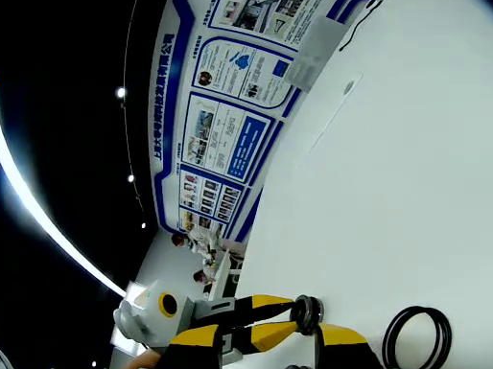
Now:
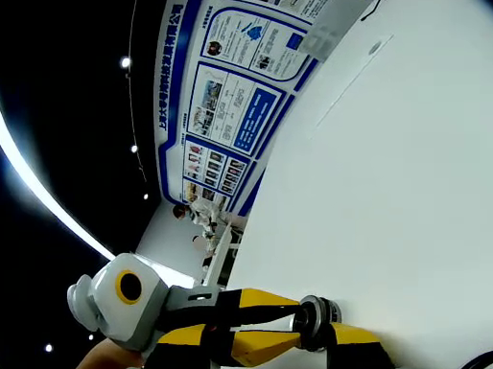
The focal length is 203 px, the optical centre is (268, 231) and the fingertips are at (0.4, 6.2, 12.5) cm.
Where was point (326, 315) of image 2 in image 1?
[314, 309]
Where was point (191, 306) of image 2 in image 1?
[214, 313]
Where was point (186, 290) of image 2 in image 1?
[208, 303]
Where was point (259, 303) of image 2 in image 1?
[266, 303]
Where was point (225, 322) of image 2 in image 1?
[242, 322]
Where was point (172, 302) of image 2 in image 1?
[198, 312]
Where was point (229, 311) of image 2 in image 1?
[244, 312]
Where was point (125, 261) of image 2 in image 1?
[161, 285]
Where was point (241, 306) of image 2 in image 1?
[253, 307]
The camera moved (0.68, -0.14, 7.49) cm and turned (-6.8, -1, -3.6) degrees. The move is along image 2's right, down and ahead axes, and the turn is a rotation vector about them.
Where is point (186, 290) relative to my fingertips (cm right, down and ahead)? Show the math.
Match in image 1: (208, 303)
Lens distortion: too large to triangulate
Depth ≈ 17.9 cm
Right of the camera ≈ -7.9 cm
Down from the camera ≈ 5.7 cm
From the fingertips = (right, down, depth) - fingertips = (-7.9, 5.7, 17.9) - (0.4, 6.2, 12.5) = (-8.3, -0.5, 5.4) cm
Between the fingers? no
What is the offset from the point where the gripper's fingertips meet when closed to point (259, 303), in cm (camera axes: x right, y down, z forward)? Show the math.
Match in image 1: (266, 303)
Lens distortion: small
Corrected for the turn = (266, 303) rotated by (6.8, 1, 3.6) degrees = (266, 277)
Shift in y = 277 - 303 = -26 px
Pixels from centre = 277 - 231 = 46 px
Depth = (focal length * move down - pixels from centre * move ahead) / shift = (203 * (-0.14) - 46 * 7.49) / (-26) = (-28.42 - 344.54) / (-26) = -372.96 / (-26) = 14.3 cm
Right of the camera ≈ -0.7 cm
Down from the camera ≈ 5.3 cm
From the fingertips = (right, down, depth) - fingertips = (-0.7, 5.3, 14.3) - (0.4, 6.2, 12.5) = (-1.1, -0.9, 1.8) cm
Between the fingers? no
